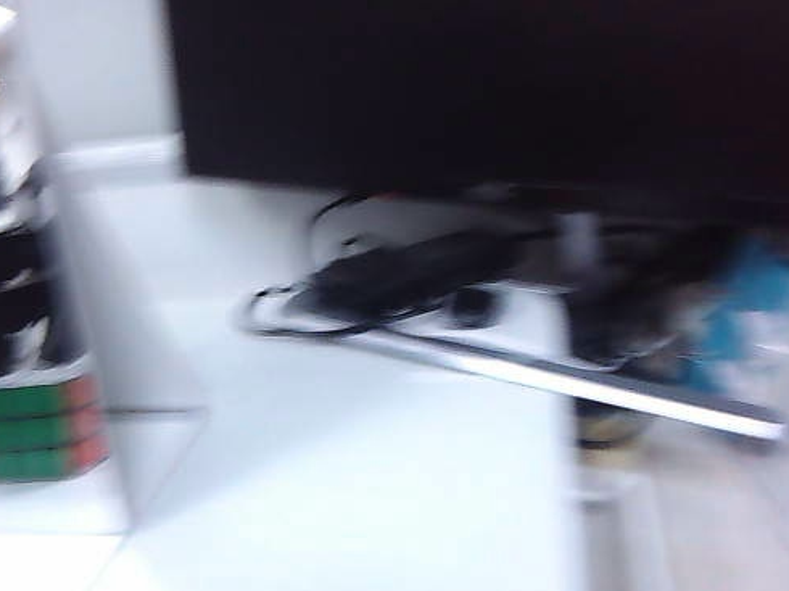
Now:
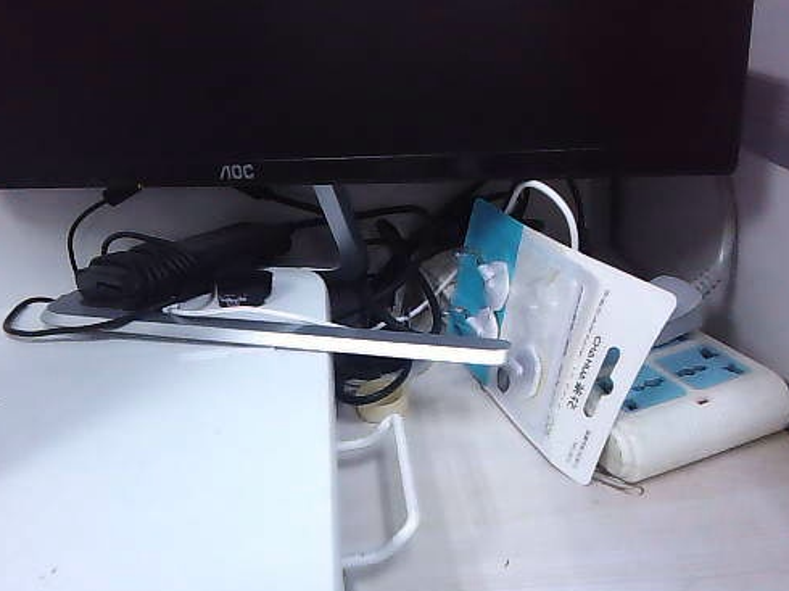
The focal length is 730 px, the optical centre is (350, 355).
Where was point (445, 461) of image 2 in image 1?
[685, 528]
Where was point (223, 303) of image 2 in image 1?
[454, 324]
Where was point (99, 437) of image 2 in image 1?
[335, 453]
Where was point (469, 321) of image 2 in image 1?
[726, 371]
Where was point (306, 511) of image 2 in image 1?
[551, 581]
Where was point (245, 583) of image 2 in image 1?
out of view
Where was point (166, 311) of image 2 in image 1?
[397, 327]
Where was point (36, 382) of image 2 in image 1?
[274, 383]
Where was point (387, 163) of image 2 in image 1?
[659, 199]
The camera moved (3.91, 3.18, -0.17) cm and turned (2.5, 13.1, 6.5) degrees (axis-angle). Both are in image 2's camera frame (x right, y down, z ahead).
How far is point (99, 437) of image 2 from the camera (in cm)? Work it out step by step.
In image 1: (335, 453)
Lens distortion: small
Without the rotation = (335, 453) rotated by (-2.5, -13.1, -6.5) degrees = (178, 500)
Shift in x = 178 - 99 = 79 px
Pixels from centre = 178 - 350 = -172 px
Depth = (focal length * move right - pixels from centre * move ahead) / shift = (730 * 3.91 - (-172) * (-0.17)) / 79 = (2854.3 - 29.24) / 79 = 2825.06 / 79 = 35.8 cm
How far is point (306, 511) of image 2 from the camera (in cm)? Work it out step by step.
In image 1: (551, 581)
Lens distortion: small
Without the rotation = (551, 581) rotated by (-2.5, -13.1, -6.5) degrees = (406, 592)
Shift in x = 406 - 306 = 100 px
Pixels from centre = 406 - 350 = 56 px
Depth = (focal length * move right - pixels from centre * move ahead) / shift = (730 * 3.91 - 56 * (-0.17)) / 100 = (2854.3 - (-9.52)) / 100 = 2863.82 / 100 = 28.6 cm
